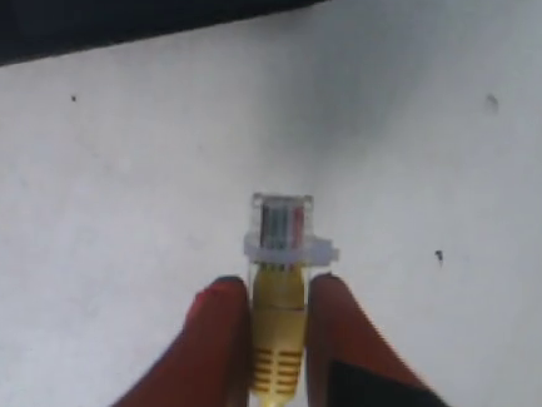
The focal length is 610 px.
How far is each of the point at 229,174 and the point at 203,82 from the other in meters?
0.024

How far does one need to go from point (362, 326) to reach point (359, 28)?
0.271 feet

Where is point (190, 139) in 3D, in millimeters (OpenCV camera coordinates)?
(-20, -16, 152)

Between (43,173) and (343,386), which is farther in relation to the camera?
(43,173)

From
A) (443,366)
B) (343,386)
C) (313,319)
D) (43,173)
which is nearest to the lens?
(343,386)

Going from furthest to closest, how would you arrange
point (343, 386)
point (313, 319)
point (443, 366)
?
point (443, 366)
point (313, 319)
point (343, 386)

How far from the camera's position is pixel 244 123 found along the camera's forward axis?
6.01 inches

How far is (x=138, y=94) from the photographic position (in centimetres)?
14.8

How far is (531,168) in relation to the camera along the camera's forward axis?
0.165 metres

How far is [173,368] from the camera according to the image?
0.279 ft

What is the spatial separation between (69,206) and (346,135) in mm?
71

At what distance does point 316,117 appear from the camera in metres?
0.154

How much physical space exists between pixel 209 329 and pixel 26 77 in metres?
0.084

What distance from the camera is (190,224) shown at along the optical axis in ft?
0.515

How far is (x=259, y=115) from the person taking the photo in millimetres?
153

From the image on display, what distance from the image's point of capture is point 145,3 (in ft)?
0.395

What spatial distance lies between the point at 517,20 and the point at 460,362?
9.3 centimetres

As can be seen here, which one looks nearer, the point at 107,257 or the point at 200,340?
the point at 200,340

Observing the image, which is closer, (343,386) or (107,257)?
(343,386)

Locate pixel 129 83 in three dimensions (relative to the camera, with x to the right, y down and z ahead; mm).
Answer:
(-34, -29, 147)

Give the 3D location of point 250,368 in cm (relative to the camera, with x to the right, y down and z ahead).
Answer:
(-0.4, 3.0, 11.6)

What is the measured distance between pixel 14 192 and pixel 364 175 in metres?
0.087

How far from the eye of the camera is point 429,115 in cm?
15.8
